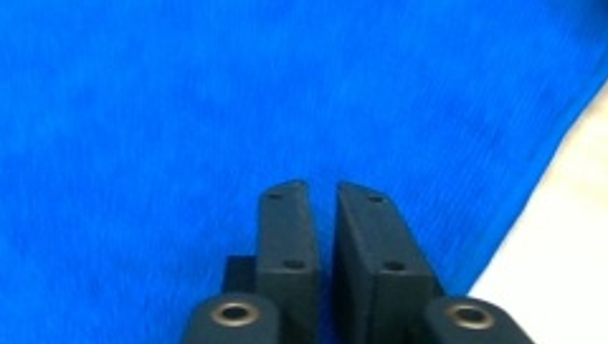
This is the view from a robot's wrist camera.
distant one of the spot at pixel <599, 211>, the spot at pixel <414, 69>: The spot at pixel <414, 69>.
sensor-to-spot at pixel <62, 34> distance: 15.1 centimeters.
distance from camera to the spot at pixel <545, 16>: 15.9 centimeters.
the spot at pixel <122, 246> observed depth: 11.7 centimeters.
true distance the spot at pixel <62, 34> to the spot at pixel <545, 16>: 13.4 centimeters.
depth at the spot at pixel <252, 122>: 13.7 centimeters.
